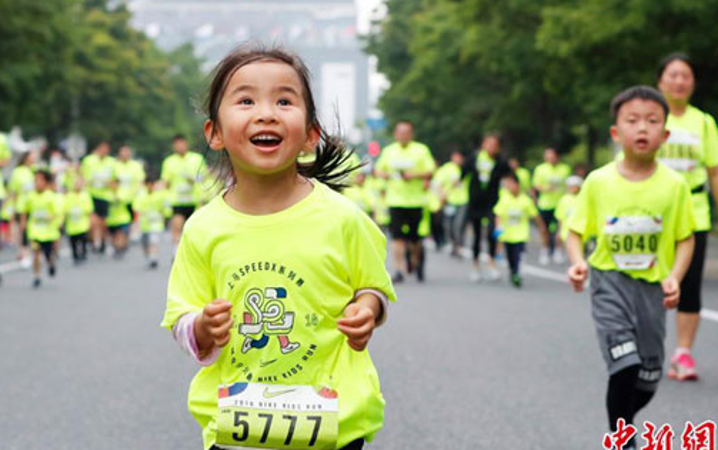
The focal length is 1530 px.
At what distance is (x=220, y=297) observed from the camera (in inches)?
82.4

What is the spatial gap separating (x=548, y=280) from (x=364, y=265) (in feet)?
62.9

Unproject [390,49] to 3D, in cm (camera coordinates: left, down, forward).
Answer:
(-134, -752, 6570)

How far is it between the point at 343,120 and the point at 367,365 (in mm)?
362

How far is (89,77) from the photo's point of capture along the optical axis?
54222 millimetres

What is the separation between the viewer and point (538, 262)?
2674cm

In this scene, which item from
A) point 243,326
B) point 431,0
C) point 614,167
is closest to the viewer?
point 243,326

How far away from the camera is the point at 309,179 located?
2.19 meters

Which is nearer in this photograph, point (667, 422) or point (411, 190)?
point (667, 422)

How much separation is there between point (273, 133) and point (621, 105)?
5.61ft

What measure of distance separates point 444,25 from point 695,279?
40125mm

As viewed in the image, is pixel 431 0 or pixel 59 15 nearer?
pixel 59 15

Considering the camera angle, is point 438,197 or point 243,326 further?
point 438,197

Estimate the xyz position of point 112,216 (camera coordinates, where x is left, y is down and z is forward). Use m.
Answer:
(4.56, -0.16, 28.26)

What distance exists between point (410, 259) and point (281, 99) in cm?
1808

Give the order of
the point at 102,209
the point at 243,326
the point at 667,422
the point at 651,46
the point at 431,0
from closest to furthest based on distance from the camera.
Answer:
the point at 243,326, the point at 667,422, the point at 651,46, the point at 102,209, the point at 431,0

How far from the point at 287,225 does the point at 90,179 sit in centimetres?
2564

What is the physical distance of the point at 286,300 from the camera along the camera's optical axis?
2.01 metres

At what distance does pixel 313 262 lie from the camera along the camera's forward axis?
2.06m

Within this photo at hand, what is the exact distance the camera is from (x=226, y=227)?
6.96 ft

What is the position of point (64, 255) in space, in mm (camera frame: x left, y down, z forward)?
(5807, 592, 30172)

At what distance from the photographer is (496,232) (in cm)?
1984

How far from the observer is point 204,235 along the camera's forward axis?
2.17 m
